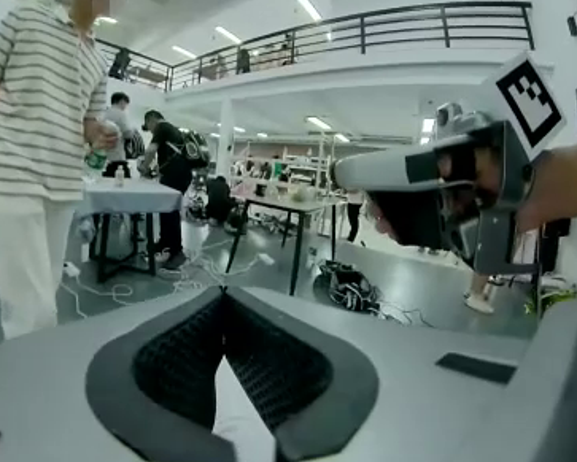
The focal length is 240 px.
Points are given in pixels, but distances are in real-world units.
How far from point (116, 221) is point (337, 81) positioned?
4.457m

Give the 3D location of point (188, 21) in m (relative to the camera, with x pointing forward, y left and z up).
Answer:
(5.254, 2.859, 6.589)

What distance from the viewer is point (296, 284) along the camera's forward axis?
8.735ft

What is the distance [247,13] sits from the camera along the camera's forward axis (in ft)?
17.345

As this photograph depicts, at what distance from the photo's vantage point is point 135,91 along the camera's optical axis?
4.577 meters

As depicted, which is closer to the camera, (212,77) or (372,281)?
(372,281)

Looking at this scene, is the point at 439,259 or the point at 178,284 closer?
the point at 178,284

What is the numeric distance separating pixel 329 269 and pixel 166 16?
873.5 cm

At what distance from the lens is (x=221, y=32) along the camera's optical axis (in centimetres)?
619.3

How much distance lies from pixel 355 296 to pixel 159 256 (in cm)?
204.8

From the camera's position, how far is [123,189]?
1.514m

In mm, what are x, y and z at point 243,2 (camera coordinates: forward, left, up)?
(4578, 841, 6106)

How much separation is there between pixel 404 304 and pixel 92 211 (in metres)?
2.944

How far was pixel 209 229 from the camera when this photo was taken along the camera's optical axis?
400.2 cm

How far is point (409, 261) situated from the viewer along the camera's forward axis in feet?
13.326

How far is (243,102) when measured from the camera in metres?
4.936

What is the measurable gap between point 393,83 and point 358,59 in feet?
2.250

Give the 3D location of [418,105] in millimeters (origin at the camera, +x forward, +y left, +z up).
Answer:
(4401, -2784, 2357)

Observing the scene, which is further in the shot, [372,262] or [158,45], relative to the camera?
[158,45]

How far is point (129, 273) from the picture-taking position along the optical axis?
6.558 feet

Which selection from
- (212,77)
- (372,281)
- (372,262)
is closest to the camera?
(372,281)

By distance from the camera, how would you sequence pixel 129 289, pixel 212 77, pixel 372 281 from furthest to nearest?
pixel 212 77 > pixel 372 281 > pixel 129 289

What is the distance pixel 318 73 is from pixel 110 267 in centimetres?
434.7
